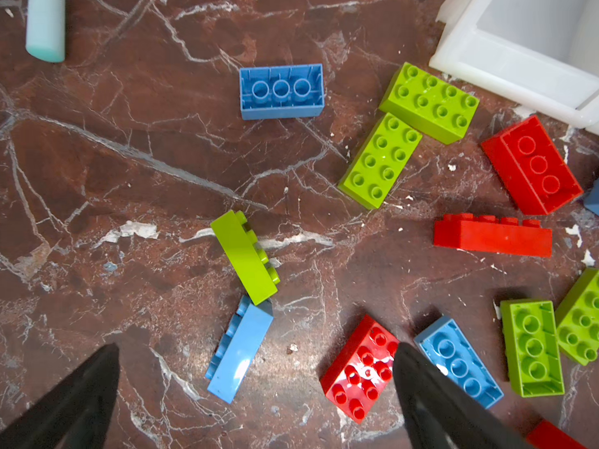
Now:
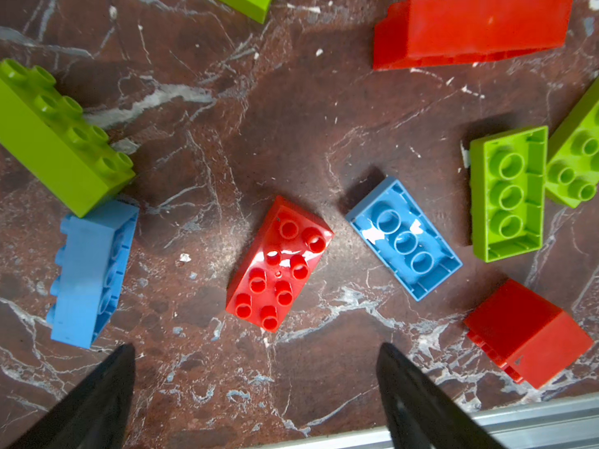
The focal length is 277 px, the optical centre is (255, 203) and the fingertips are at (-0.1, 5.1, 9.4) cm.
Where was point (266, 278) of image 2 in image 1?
[358, 375]
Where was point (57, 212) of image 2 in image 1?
[217, 296]
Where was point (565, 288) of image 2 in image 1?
[594, 439]
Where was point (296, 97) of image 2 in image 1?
[384, 252]
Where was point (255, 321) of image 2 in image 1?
[347, 410]
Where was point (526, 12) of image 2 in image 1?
[526, 237]
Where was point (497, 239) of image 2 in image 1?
[529, 380]
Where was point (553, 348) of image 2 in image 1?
out of view
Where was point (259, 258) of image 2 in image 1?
[354, 358]
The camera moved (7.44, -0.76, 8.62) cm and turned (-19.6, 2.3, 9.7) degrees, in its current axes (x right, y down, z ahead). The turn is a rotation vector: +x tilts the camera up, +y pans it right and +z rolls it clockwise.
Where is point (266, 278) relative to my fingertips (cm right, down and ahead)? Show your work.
Same point in image 1: (358, 375)
Lens distortion: small
With the camera's turn undone = (358, 375) rotated by (19.6, -2.3, -9.7) degrees = (350, 247)
Disparity in x = 350 − 266 = 84 px
Pixels from centre = 350 − 255 = 95 px
Depth = (focal length × move right − pixels from centre × move ahead) / disparity = (277 × 7.44 − 95 × 8.62) / 84 = (2060.88 − 818.9) / 84 = 1241.98 / 84 = 14.8 cm
Right of the camera ≈ 0.6 cm
Down from the camera ≈ 3.7 cm
From the fingertips = (right, down, depth) − fingertips = (0.6, 3.7, 14.8) − (-0.1, 5.1, 9.4) = (0.7, -1.4, 5.4) cm
Between the fingers? no
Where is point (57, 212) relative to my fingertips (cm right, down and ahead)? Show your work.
Same point in image 1: (217, 296)
Lens distortion: small
With the camera's turn undone = (217, 296) rotated by (19.6, -2.3, -9.7) degrees = (216, 204)
Disparity in x = 216 − 57 = 159 px
Pixels from centre = 216 − 255 = -39 px
Depth = (focal length × move right − pixels from centre × move ahead) / disparity = (277 × 7.44 − (-39) × 8.62) / 159 = (2060.88 − (-336.18)) / 159 = 2397.06 / 159 = 15.1 cm
Right of the camera = (x − centre x) × depth / focal length = (57 − 255) × 15.1 / 277 = -10.8 cm
Down from the camera = (y − centre y) × depth / focal length = (212 − 203) × 15.1 / 277 = 0.5 cm
From the fingertips = (right, down, depth) − fingertips = (-10.8, 0.5, 15.1) − (-0.1, 5.1, 9.4) = (-10.7, -4.6, 5.7) cm
Between the fingers? no
